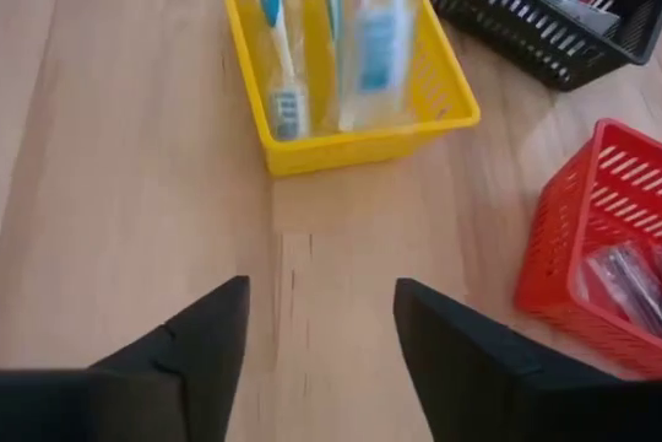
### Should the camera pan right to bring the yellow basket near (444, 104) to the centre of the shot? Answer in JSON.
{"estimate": "yes"}

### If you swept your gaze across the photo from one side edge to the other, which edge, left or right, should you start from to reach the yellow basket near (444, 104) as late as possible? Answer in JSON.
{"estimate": "left"}

